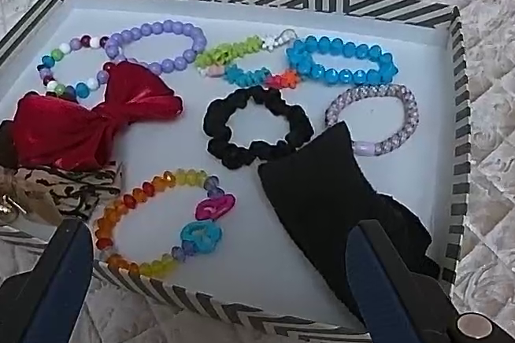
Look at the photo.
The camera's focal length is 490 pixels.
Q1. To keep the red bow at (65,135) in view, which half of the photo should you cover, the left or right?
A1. right

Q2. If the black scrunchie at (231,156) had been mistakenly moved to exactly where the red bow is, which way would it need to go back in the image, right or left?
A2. right

